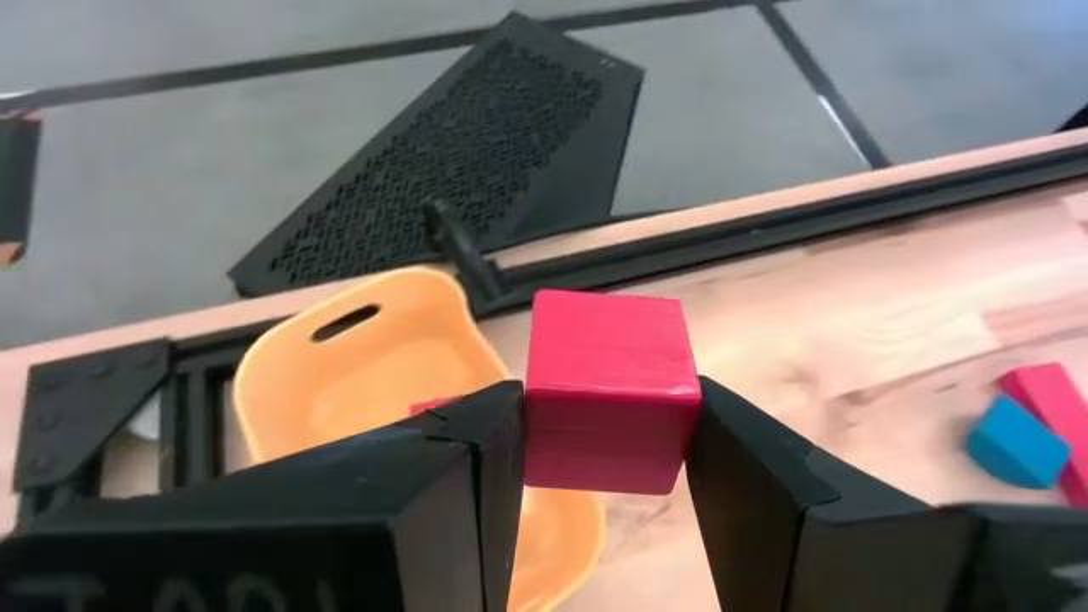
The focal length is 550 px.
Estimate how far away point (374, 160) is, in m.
0.713
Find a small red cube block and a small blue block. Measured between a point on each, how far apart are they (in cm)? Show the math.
Small red cube block: at (614, 396), depth: about 9.5 cm
Small blue block: at (1014, 447), depth: about 27.4 cm
Difference across the image: about 22.9 cm
Depth difference = 27.4 - 9.5 = 17.9 cm
Total distance = sqrt(difference across the image^2 + depth difference^2) = sqrt(22.9^2 + 17.9^2) = 29.1 cm
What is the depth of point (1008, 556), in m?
0.037
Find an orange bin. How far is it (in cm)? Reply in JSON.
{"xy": [386, 349], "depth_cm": 28.5}
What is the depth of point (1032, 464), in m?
0.271
